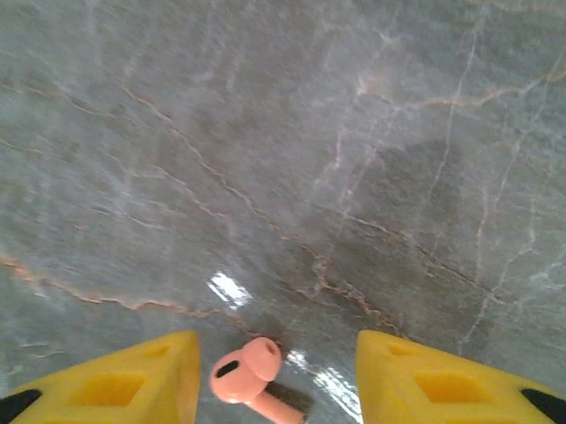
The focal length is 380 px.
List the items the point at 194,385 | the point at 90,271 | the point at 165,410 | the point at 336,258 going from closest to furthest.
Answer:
the point at 165,410 < the point at 194,385 < the point at 336,258 < the point at 90,271

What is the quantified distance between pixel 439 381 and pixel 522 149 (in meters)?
0.06

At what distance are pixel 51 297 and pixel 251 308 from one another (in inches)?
3.32

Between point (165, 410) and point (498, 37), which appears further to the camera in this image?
point (498, 37)

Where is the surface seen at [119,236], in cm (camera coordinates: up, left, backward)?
(-0.9, 5.9, -13.6)

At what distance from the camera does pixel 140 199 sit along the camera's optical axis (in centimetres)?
13.3

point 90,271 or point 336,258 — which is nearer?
point 336,258

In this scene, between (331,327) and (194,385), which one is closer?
(194,385)

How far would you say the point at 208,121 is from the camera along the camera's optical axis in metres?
0.12

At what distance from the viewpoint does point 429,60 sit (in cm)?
10.3

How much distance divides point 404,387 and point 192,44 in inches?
4.50

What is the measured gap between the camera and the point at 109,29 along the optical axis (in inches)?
5.19

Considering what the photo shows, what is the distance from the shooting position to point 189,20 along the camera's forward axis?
0.403 feet

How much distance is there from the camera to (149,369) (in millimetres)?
71

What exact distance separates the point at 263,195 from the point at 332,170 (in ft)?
0.07

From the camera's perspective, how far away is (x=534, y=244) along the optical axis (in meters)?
0.10

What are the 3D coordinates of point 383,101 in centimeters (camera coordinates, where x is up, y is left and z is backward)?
(3.1, -2.8, -10.7)

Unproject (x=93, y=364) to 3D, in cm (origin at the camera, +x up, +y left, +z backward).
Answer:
(-2.9, 3.6, -7.2)

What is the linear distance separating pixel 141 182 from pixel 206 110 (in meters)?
0.04

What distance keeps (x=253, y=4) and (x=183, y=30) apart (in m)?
0.03

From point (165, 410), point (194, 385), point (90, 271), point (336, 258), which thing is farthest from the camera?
point (90, 271)

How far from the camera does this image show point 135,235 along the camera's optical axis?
13.4 cm

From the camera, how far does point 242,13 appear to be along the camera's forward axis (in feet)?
0.39
